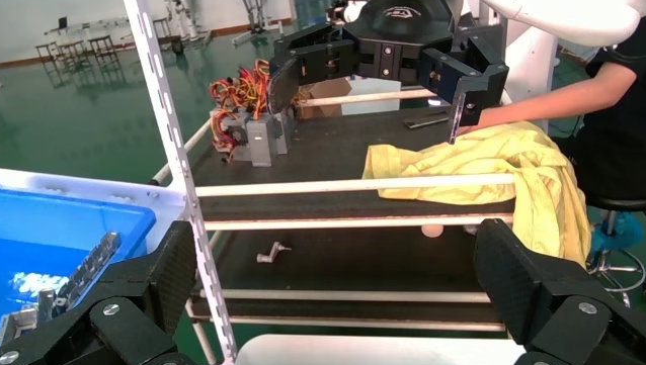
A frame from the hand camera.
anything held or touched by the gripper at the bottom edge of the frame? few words Nothing, it looks empty
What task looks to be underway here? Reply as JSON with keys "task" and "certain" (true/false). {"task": "possibly picking or sorting small parts from a dark belt-like surface", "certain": false}
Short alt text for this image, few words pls Robot workcell with dark conveyor in a workshop
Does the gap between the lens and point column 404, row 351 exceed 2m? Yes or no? no
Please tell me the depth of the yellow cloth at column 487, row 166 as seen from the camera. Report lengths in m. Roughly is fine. 1.2m
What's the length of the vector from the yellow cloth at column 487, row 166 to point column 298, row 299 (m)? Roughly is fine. 0.7m
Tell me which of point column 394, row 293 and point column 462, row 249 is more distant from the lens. point column 462, row 249
